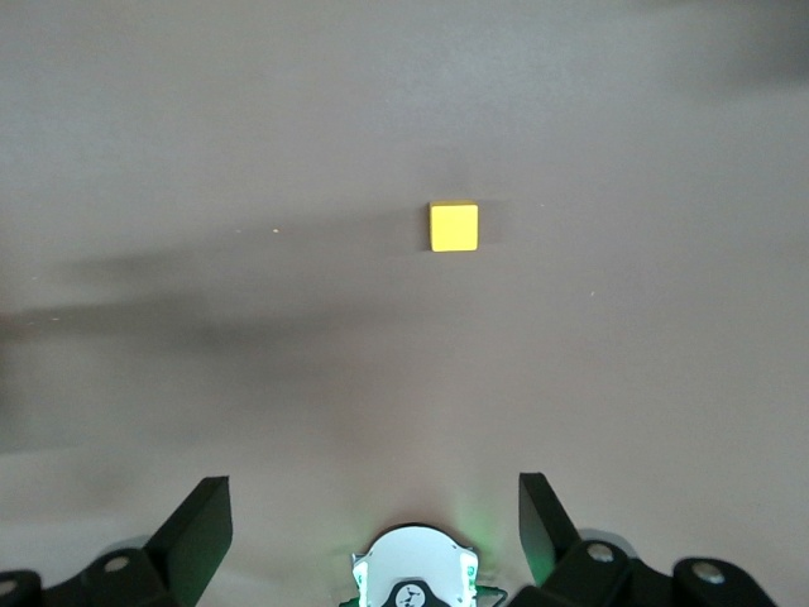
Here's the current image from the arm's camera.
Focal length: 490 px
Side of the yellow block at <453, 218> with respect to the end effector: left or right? Right
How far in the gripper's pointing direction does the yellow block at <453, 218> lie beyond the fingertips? 0.380 m
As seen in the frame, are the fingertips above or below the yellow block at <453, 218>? Below
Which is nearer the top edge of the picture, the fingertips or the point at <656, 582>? The fingertips
